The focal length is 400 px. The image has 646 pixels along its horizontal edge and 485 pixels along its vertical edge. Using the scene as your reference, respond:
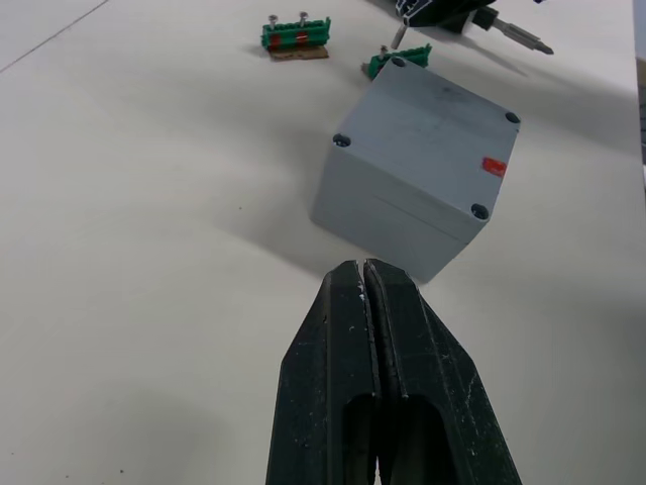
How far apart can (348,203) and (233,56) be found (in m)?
0.152

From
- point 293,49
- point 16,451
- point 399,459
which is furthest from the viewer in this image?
point 293,49

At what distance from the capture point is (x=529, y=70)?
32.4cm

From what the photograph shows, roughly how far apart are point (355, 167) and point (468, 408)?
122 mm

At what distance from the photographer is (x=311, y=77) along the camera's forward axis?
0.268 m

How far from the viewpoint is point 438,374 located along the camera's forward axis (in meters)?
0.061

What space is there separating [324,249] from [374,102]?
0.074m

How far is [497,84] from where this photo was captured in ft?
1.001

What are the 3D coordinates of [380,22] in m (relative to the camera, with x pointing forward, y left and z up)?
(0.316, -0.046, 0.175)

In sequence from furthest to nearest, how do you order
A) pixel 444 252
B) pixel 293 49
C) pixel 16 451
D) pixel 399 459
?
pixel 293 49 → pixel 444 252 → pixel 16 451 → pixel 399 459

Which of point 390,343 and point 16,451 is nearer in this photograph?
point 390,343

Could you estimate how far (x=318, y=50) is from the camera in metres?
0.280

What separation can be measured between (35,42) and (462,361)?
302 mm

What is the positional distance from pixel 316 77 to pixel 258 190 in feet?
0.349

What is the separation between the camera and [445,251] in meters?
0.180

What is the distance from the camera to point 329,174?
6.93 inches

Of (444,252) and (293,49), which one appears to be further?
(293,49)

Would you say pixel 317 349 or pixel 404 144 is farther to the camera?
pixel 404 144

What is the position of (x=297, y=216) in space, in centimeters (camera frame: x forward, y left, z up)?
(20.7, 1.3, 1.3)

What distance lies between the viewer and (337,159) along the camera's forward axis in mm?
167

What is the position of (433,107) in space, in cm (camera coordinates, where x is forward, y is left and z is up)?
(19.1, -5.4, 6.5)

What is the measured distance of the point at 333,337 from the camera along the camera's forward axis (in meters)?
0.065
